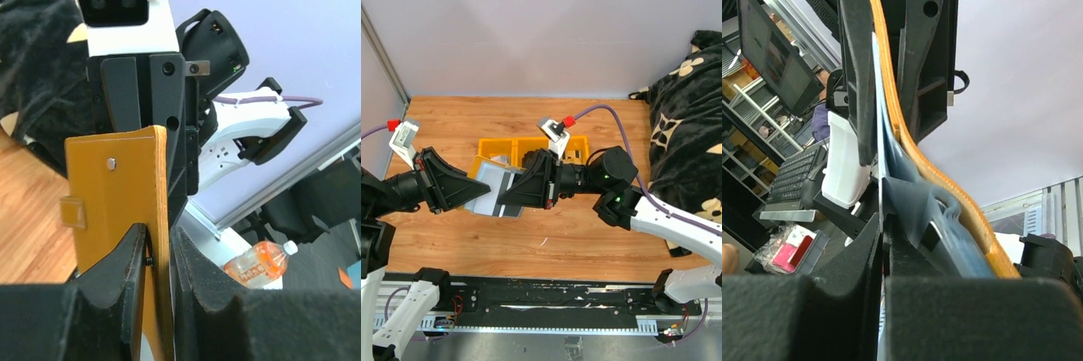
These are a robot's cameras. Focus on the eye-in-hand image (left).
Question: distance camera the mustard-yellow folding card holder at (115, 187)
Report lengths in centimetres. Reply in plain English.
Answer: The estimated depth of the mustard-yellow folding card holder at (115, 187) from the camera is 15.6 centimetres.

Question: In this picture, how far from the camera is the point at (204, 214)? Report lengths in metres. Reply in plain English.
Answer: The point at (204, 214) lies at roughly 1.026 metres from the camera.

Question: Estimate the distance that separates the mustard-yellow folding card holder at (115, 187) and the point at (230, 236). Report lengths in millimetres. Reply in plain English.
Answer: The estimated distance from the point at (230, 236) to the mustard-yellow folding card holder at (115, 187) is 937 millimetres.

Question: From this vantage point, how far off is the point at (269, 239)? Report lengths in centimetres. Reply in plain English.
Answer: The camera sees the point at (269, 239) at a depth of 264.8 centimetres.

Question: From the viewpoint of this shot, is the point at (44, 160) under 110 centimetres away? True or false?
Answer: true

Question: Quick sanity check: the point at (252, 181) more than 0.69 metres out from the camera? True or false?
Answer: true

